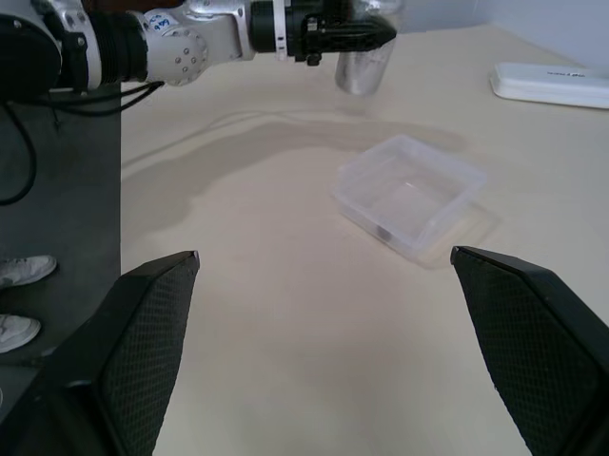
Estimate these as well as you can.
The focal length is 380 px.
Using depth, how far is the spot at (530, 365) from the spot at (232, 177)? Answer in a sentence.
It's about 38.4 centimetres.

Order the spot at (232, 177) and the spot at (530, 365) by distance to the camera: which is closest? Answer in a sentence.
Pretty sure it's the spot at (530, 365).

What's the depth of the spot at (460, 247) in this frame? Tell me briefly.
Estimated at 10.3 centimetres.

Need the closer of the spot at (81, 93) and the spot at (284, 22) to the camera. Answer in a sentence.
The spot at (81, 93) is closest.

